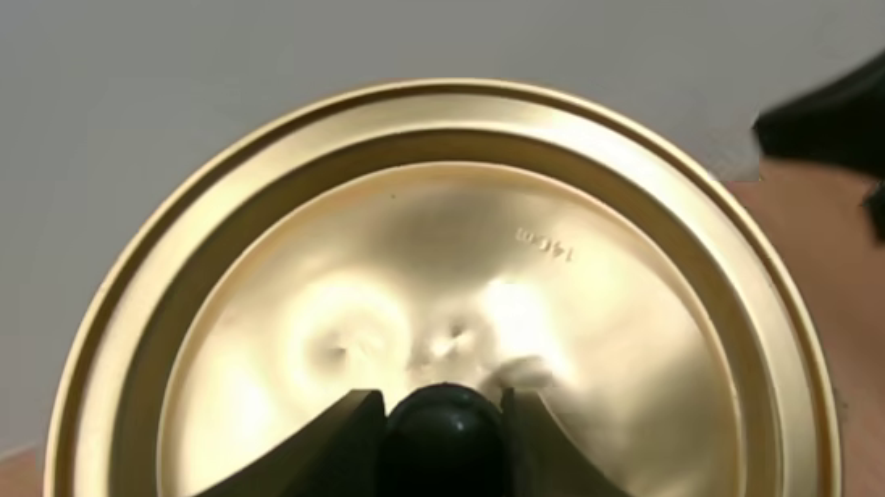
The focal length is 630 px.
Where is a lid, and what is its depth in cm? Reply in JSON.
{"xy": [485, 234], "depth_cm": 15.5}
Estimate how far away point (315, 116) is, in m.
0.154
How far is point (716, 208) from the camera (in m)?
0.148
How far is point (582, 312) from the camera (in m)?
0.150
